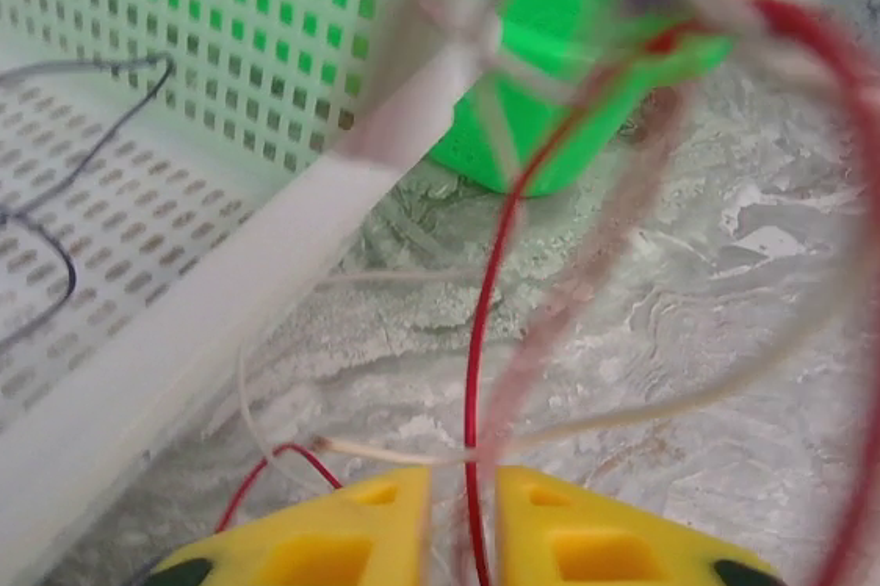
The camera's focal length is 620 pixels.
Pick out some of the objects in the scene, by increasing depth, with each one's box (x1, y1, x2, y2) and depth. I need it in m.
white wire: [235, 345, 324, 495]; 0.196 m
white wire: [473, 75, 521, 186]; 0.227 m
white wire: [316, 241, 875, 467]; 0.273 m

